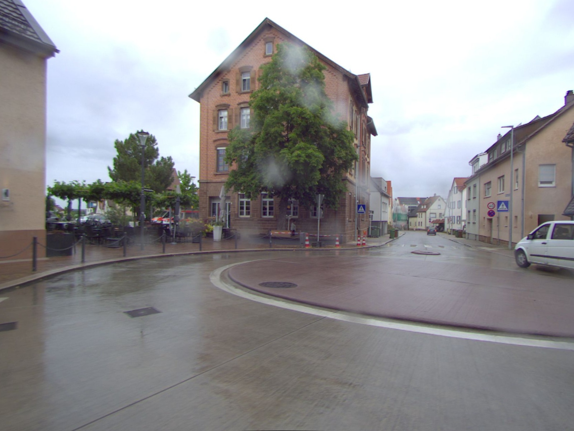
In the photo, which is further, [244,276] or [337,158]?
[337,158]

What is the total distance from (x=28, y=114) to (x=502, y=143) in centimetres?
3192

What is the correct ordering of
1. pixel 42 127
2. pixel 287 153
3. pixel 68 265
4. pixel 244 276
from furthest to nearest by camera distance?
1. pixel 287 153
2. pixel 42 127
3. pixel 68 265
4. pixel 244 276

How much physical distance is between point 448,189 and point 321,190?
57.0m

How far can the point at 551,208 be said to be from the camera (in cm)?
2323

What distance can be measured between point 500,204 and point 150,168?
3933cm

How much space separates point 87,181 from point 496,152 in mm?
29733

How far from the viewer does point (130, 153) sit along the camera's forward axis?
45.1 metres

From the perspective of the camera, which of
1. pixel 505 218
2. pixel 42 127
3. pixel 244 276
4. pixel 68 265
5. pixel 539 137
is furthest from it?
pixel 505 218

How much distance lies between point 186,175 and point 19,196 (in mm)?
24666

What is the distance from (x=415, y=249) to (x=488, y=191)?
18.7m

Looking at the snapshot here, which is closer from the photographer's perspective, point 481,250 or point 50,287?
point 50,287

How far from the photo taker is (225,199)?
103ft

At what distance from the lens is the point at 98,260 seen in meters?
10.8

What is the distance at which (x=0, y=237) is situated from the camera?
34.7ft

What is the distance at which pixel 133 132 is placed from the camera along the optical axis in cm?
4812

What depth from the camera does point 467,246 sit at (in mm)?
25484

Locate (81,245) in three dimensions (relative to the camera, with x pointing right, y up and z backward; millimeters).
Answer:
(-6408, -901, -10933)

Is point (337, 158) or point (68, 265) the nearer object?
point (68, 265)

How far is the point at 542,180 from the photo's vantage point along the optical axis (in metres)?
26.6

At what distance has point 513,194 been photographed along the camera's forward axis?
28951 mm

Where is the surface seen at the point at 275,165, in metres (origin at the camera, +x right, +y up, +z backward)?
(-0.69, 2.85, -20.81)

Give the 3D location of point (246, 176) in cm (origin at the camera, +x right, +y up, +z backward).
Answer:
(-263, 239, -2258)
